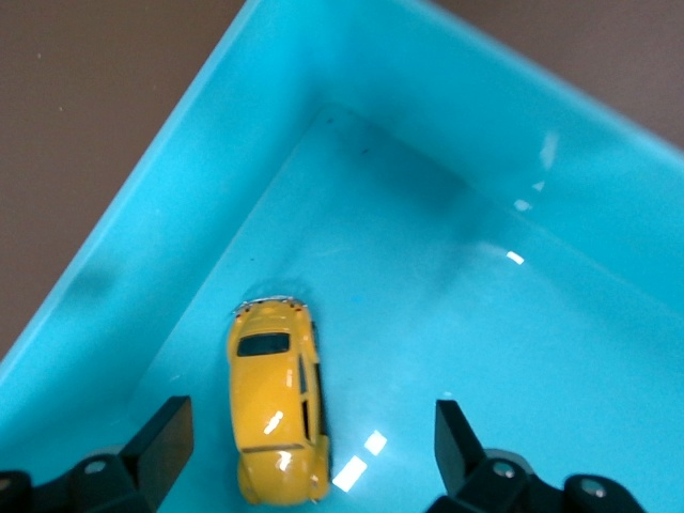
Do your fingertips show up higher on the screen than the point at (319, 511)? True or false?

True.

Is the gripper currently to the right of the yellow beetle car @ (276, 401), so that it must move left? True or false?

true

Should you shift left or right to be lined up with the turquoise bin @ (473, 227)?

Pretty sure it's right.

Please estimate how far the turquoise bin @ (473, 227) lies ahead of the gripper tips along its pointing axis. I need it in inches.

Close to 3 in.

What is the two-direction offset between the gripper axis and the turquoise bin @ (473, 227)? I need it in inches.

Move 3 in to the right and 3 in up.

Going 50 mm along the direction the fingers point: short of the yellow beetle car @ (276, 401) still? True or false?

false

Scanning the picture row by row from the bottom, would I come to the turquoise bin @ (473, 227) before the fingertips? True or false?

False.

